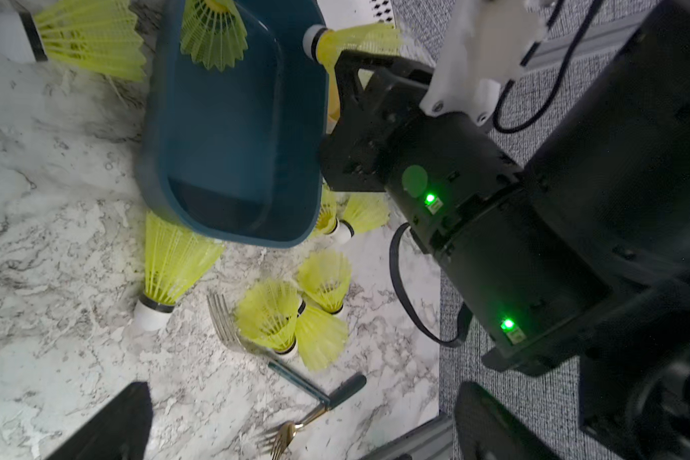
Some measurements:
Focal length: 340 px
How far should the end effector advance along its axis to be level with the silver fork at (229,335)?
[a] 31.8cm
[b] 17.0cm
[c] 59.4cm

b

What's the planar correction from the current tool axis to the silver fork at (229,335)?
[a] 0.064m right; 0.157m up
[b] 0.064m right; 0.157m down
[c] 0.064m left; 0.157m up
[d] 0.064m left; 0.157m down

d

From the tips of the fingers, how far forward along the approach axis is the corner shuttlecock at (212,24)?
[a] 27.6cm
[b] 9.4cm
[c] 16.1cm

a

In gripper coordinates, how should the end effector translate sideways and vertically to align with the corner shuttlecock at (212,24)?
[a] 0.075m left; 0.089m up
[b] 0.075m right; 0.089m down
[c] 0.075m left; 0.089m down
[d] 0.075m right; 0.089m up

a

